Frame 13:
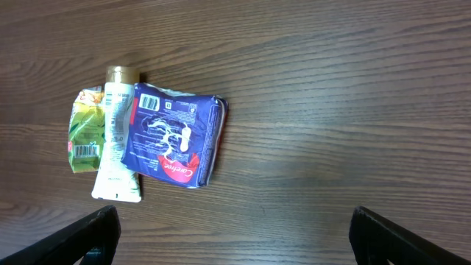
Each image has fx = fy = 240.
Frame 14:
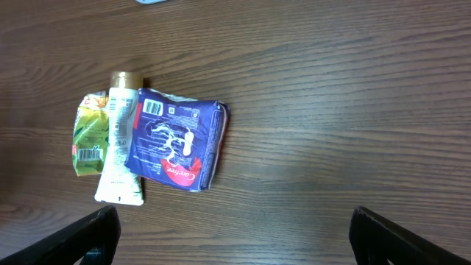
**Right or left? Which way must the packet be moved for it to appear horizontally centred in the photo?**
right

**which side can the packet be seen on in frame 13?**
left

